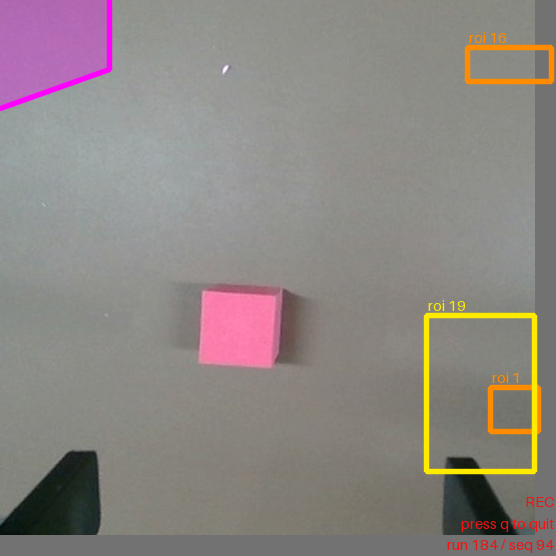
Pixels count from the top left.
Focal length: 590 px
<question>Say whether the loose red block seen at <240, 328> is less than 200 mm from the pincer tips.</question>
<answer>No</answer>
